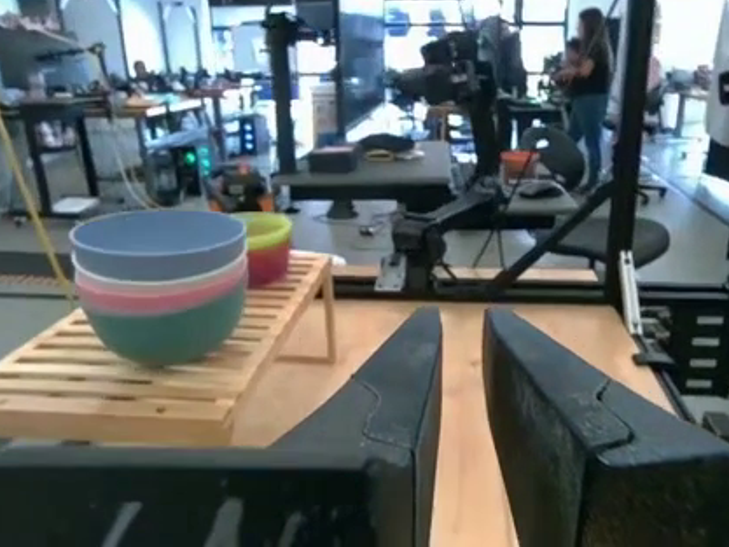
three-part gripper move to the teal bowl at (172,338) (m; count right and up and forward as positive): (-0.22, -0.19, +0.32)
